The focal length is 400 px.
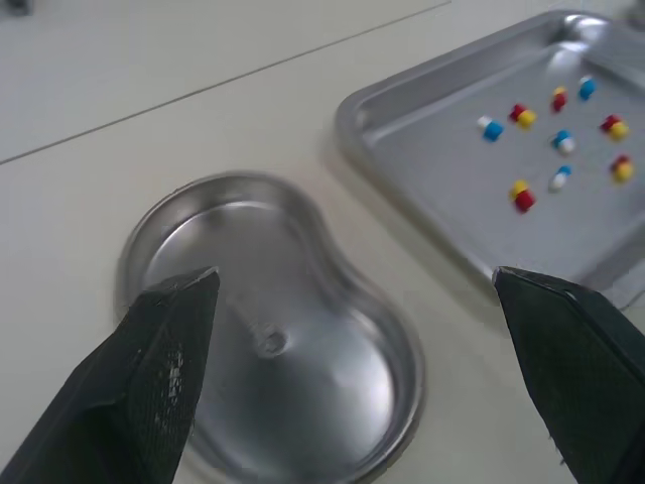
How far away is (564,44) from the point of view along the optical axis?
14.57 inches

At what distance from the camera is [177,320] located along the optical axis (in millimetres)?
73

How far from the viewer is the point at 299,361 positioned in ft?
0.64

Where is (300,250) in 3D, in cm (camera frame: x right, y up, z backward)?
(-1.3, -0.4, -22.4)

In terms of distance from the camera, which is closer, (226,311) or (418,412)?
(418,412)

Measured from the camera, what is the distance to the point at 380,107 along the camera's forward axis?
286 millimetres

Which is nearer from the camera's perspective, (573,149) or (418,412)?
(418,412)

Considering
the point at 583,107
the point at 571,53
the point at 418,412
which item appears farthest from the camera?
the point at 571,53

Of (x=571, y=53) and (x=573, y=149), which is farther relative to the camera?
(x=571, y=53)

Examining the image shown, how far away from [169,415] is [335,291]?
5.74 inches

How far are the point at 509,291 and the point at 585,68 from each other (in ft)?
1.19

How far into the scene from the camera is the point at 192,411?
3.17 inches

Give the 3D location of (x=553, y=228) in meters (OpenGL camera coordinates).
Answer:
(0.143, 0.010, -0.247)

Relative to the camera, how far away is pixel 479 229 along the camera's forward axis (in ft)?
0.80

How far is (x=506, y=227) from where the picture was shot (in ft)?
0.81

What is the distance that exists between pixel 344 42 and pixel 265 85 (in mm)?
97

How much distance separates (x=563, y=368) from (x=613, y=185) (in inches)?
10.12

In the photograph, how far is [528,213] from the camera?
0.831 feet

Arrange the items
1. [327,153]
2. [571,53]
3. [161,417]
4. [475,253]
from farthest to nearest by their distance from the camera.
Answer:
[571,53] > [327,153] > [475,253] > [161,417]

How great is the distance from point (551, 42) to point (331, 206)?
291 mm

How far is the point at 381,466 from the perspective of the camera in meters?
0.15

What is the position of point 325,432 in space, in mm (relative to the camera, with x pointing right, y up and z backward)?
(0, -84, -176)

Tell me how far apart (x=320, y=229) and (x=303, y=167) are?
73 mm
